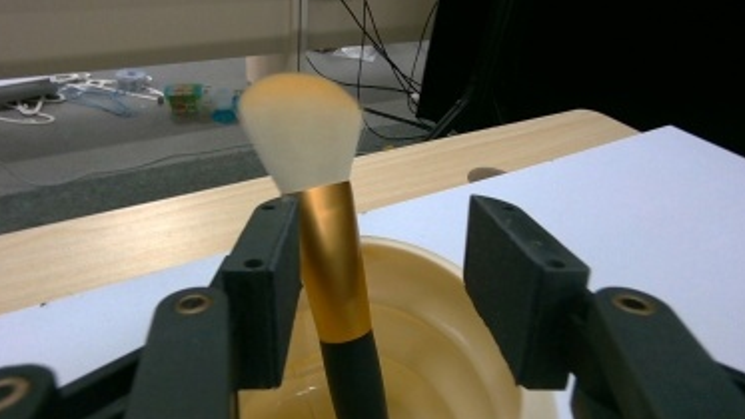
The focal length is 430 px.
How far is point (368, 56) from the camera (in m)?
1.654
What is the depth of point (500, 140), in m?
0.463
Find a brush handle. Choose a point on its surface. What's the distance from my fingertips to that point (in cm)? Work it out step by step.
Where the fingertips would meet: at (388, 223), depth ≈ 11.2 cm
Brush handle: at (350, 358), depth ≈ 10.5 cm
Forward = object depth - fingertip depth = 10.5 - 11.2 = -0.7 cm
Right of the fingertips ≈ -1.0 cm
Down from the fingertips ≈ 3.2 cm
Total distance = √(forward² + right² + down²) = √((-0.7)² + (-1.0)² + 3.2²) = 3.4 cm
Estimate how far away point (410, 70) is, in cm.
166.4
